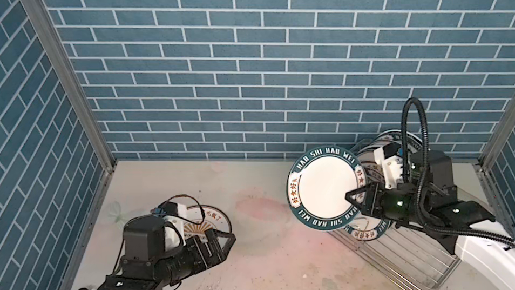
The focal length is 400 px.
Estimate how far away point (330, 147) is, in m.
0.840
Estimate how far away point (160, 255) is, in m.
0.654
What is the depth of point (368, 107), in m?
1.118
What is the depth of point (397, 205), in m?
0.712
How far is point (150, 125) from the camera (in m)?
1.174
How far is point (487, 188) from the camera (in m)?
1.208
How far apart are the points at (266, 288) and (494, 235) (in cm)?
56.4
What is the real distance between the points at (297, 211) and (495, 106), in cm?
68.9
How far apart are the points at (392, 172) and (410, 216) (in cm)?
10.2
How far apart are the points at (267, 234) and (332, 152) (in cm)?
32.5
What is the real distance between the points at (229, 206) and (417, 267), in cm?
52.5
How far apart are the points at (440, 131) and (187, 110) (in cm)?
74.9
